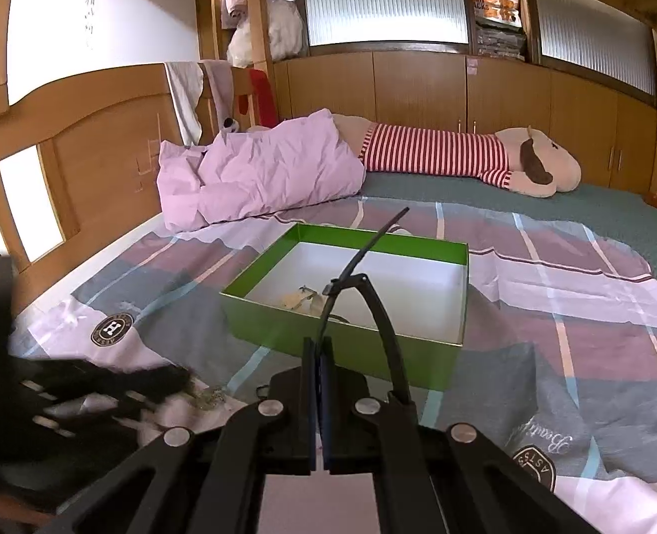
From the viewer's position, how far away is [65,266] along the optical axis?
0.491 meters

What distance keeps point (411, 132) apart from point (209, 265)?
0.839 metres

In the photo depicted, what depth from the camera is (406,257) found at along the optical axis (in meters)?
0.449

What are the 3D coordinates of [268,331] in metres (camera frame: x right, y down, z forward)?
(-0.068, 0.073, 0.343)

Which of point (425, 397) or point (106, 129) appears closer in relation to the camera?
point (425, 397)

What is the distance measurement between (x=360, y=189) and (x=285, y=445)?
33.33 inches

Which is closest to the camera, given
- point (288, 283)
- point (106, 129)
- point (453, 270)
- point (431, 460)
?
point (431, 460)

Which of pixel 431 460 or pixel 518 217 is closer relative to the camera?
pixel 431 460

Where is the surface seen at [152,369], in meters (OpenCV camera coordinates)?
(-0.123, 0.072, 0.183)

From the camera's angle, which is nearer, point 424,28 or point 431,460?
point 431,460

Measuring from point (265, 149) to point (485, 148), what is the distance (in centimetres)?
71.5

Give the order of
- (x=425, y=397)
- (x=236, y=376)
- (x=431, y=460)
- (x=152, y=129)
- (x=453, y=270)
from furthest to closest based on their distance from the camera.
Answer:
1. (x=152, y=129)
2. (x=453, y=270)
3. (x=236, y=376)
4. (x=425, y=397)
5. (x=431, y=460)

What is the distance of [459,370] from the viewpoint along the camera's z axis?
0.307 metres

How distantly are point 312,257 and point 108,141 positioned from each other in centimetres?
57.2

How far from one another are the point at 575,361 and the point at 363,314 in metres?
0.297

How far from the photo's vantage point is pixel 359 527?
0.176 m

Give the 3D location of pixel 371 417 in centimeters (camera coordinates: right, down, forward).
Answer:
(1.2, 4.0, 7.5)

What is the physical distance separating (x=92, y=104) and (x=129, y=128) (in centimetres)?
13.6

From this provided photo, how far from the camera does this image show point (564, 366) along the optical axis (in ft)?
0.917

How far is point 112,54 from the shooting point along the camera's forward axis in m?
1.358

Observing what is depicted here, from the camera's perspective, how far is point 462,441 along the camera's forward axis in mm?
64

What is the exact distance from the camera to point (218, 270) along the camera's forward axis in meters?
0.524

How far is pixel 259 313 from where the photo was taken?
332mm
